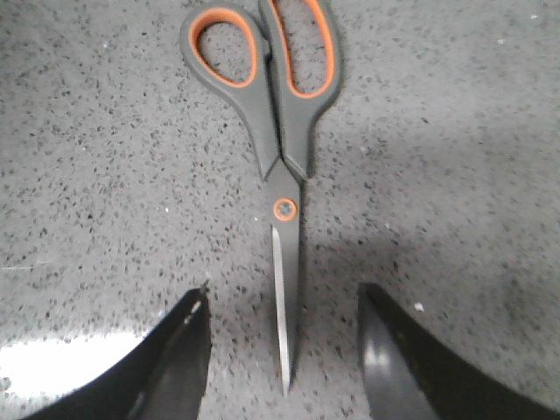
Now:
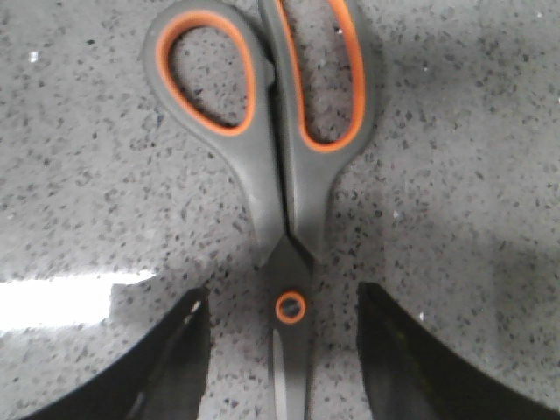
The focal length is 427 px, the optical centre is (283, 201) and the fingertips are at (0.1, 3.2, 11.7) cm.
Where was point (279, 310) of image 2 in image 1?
[276, 211]
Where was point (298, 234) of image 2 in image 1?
[289, 156]
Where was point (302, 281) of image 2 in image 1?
[293, 191]
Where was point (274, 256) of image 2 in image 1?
[271, 172]
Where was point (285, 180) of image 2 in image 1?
[279, 120]
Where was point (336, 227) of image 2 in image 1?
[318, 158]
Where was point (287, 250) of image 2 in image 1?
[281, 169]
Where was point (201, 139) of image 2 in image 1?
[219, 92]
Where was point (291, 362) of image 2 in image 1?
[287, 252]
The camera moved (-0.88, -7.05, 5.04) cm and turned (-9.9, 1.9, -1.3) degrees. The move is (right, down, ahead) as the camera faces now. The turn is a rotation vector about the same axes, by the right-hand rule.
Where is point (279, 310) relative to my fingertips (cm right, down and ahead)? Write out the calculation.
In image 1: (276, 211)
Lens distortion: small
Corrected for the turn = (276, 211) rotated by (9.9, -1.9, 1.3) degrees = (262, 136)
Parallax in y = 136 - 310 = -174 px
Pixels from centre = 136 - 201 = -65 px
Depth = (focal length * move down - pixels from centre * move ahead) / parallax = (427 * (-7.05) - (-65) * 5.04) / (-174) = (-3010.35 - (-327.6)) / (-174) = -2682.75 / (-174) = 15.4 cm
Right of the camera = (x - centre x) * depth / focal length = (279 - 283) * 15.4 / 427 = -0.1 cm
Down from the camera = (y - centre y) * depth / focal length = (310 - 201) * 15.4 / 427 = 3.9 cm
Offset = (right, down, depth) - fingertips = (-0.1, 3.9, 15.4) - (0.1, 3.2, 11.7) = (-0.2, 0.7, 3.7) cm
Would the fingertips close on that exact spot? no
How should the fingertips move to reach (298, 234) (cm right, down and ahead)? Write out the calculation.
In image 1: (289, 156)
Lens distortion: small
Corrected for the turn = (289, 156) rotated by (9.9, -1.9, 1.3) degrees = (277, 79)
Parallax in y = 79 - 234 = -155 px
Pixels from centre = 79 - 201 = -122 px
Depth = (focal length * move down - pixels from centre * move ahead) / parallax = (427 * (-7.05) - (-122) * 5.04) / (-155) = (-3010.35 - (-614.88)) / (-155) = -2395.47 / (-155) = 15.5 cm
Right of the camera = (x - centre x) * depth / focal length = (298 - 283) * 15.5 / 427 = 0.5 cm
Down from the camera = (y - centre y) * depth / focal length = (234 - 201) * 15.5 / 427 = 1.2 cm
Offset = (right, down, depth) - fingertips = (0.5, 1.2, 15.5) - (0.1, 3.2, 11.7) = (0.4, -2.0, 3.8) cm
Would the fingertips close on that exact spot? no
